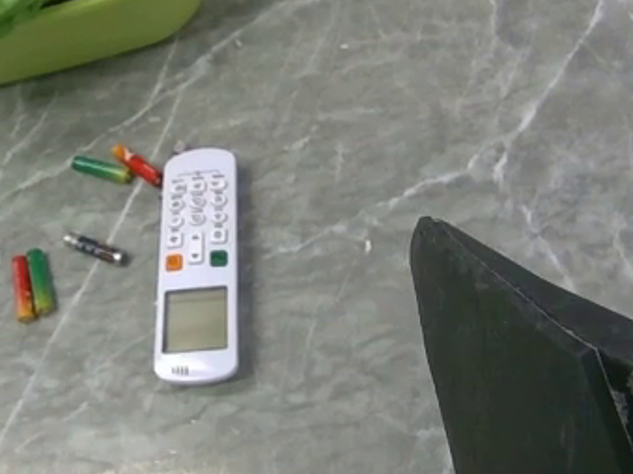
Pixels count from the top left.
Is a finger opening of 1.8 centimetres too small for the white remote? Yes
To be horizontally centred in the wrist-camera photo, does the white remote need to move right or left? Right
